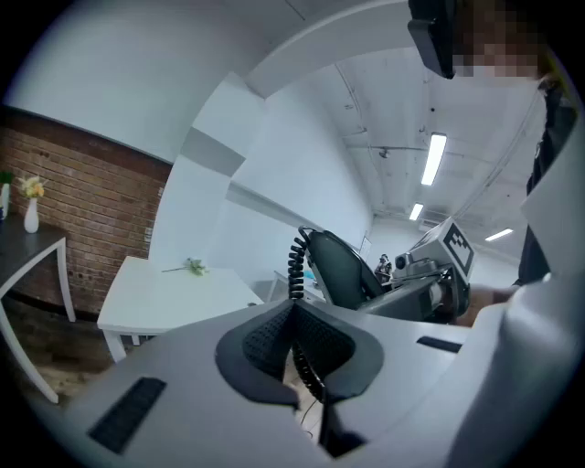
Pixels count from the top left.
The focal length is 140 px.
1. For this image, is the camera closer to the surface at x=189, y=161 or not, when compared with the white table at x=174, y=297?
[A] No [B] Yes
A
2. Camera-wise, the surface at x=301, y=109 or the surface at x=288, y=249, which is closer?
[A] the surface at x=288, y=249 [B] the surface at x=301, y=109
B
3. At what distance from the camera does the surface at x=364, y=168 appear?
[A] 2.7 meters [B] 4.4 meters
A
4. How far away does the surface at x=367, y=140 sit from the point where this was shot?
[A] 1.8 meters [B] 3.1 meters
A
